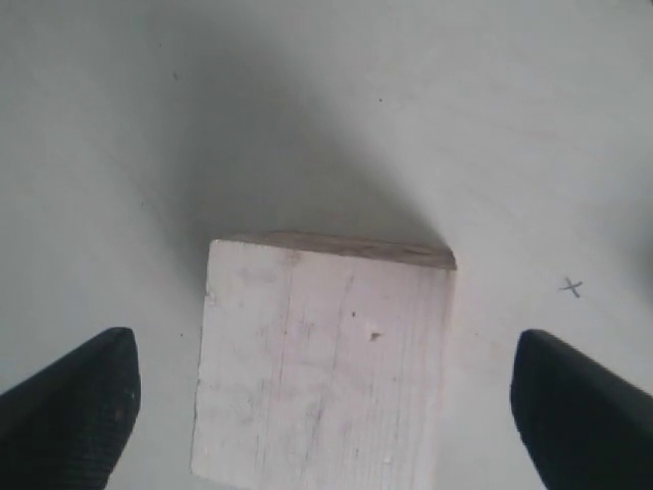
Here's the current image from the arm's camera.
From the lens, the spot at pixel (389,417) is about 0.144 m away.
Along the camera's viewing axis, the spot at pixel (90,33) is 0.266 m out.
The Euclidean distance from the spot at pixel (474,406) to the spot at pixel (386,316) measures 0.112 m.
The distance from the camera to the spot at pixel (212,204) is 0.253 m.
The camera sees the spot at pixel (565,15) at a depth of 0.210 m.
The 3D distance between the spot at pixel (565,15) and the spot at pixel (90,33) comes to 0.230 m.
